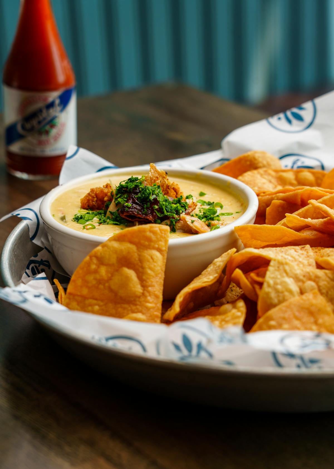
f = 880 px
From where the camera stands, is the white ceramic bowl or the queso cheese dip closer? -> The white ceramic bowl
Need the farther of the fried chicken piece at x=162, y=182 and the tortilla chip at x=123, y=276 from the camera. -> The fried chicken piece
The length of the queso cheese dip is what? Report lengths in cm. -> 11.4cm
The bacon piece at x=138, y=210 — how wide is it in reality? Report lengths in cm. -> 1.9cm
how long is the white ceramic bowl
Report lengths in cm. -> 11.3cm
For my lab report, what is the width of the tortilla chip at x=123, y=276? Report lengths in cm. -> 5.8cm
